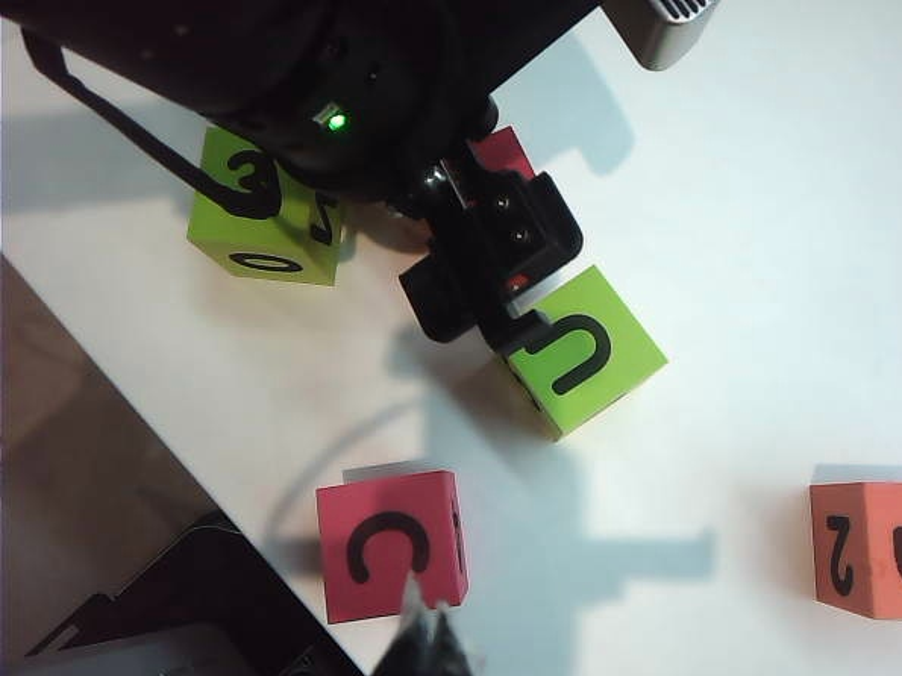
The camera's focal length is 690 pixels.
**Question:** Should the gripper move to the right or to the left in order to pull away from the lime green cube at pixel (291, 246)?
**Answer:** right

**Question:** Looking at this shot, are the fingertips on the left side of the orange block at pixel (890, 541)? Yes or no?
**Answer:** yes

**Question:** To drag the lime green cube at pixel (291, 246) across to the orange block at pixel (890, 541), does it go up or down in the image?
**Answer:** down

